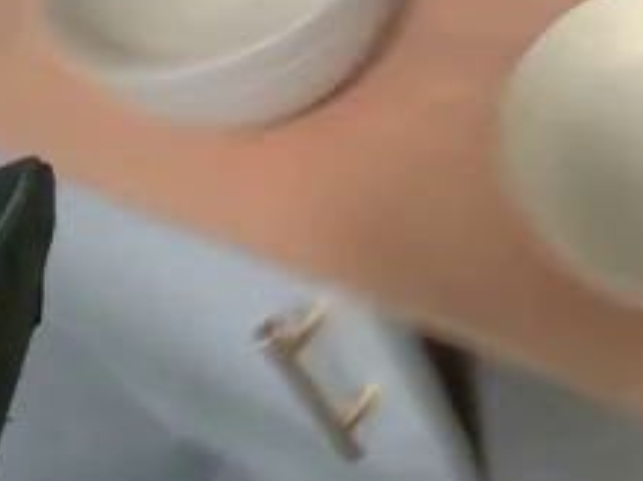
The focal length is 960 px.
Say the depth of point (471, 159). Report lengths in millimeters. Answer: Measured from the camera, point (471, 159) is 401mm away.
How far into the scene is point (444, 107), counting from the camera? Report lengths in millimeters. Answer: The range from the camera to point (444, 107) is 422mm.
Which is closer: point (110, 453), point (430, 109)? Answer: Of point (110, 453) and point (430, 109), the lower depth value goes to point (430, 109).
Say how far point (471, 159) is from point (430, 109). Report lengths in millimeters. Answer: Point (471, 159) and point (430, 109) sit about 37mm from each other.
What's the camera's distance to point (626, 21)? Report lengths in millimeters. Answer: The distance from the camera to point (626, 21) is 391mm.
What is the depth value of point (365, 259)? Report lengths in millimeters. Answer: The photo places point (365, 259) at a depth of 392mm.
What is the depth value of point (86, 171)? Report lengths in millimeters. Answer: Relative to the camera, point (86, 171) sits at a depth of 481mm.
